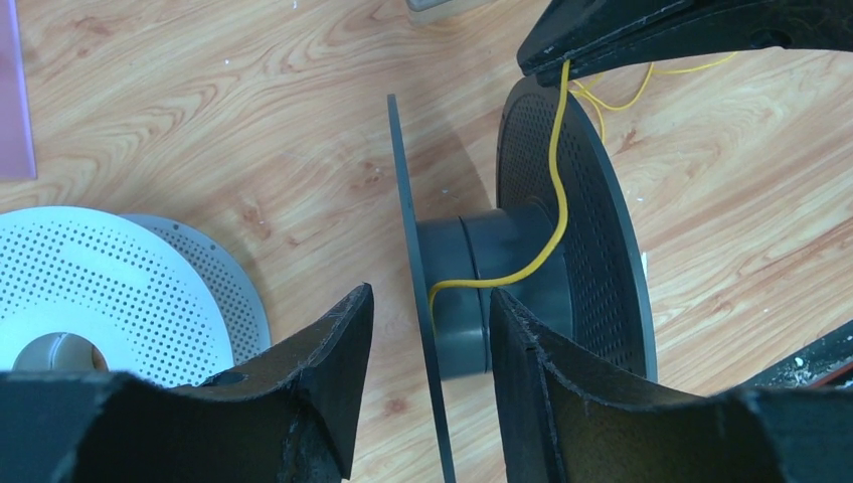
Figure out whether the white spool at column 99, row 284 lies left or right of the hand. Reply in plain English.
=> In the photo, the white spool at column 99, row 284 is found to the left of the gripper.
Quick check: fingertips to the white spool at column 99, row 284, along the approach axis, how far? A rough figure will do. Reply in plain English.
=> The forward offset of the white spool at column 99, row 284 from the gripper's fingertips along the gripper's axis is 6 cm.
